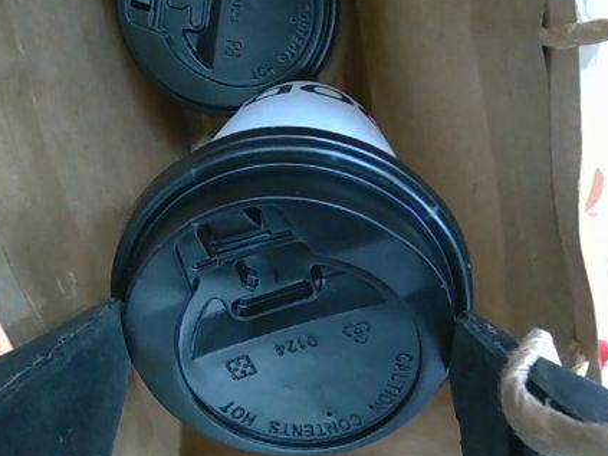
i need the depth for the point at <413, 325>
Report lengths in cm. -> I'd estimate 13.5 centimetres.
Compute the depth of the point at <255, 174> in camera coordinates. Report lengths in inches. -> 5.1 inches, roughly.
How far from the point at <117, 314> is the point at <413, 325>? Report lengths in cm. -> Estimated: 6.5 centimetres.
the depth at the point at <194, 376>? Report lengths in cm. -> Estimated at 14.5 centimetres.
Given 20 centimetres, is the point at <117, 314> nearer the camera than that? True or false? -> true
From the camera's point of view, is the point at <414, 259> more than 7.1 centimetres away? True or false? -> true
